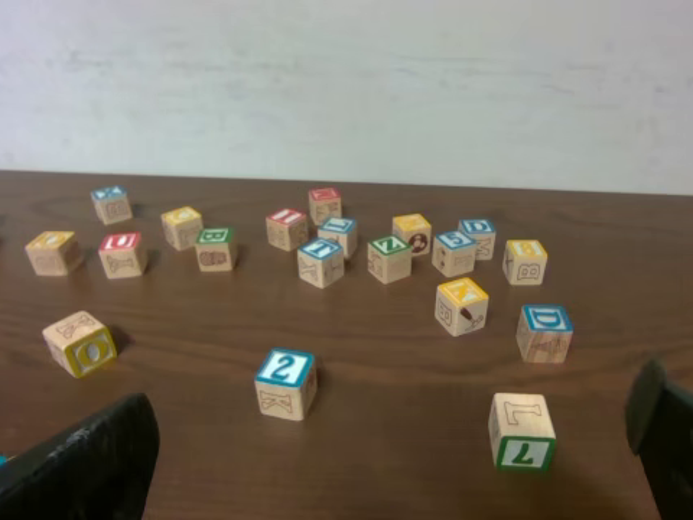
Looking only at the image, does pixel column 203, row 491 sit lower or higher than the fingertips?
In the image, pixel column 203, row 491 appears lower than the fingertips.
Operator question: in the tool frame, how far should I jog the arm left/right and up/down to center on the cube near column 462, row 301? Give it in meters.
The sideways and vertical offset from the gripper's axis to the cube near column 462, row 301 is 0.056 m right and 0.105 m down.
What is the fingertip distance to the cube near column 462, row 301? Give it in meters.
Straight-line range from the fingertips to the cube near column 462, row 301: 0.265 m.
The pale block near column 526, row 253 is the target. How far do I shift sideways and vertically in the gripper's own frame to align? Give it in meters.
The in-plane displacement from the gripper axis to the pale block near column 526, row 253 amounts to 0.122 m right and 0.097 m down.
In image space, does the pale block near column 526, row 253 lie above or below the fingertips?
In the picture, the pale block near column 526, row 253 is above the fingertips.
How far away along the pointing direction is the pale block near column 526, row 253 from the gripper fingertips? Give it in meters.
The fingertips would come level with the pale block near column 526, row 253 after a forward move of 0.307 m.
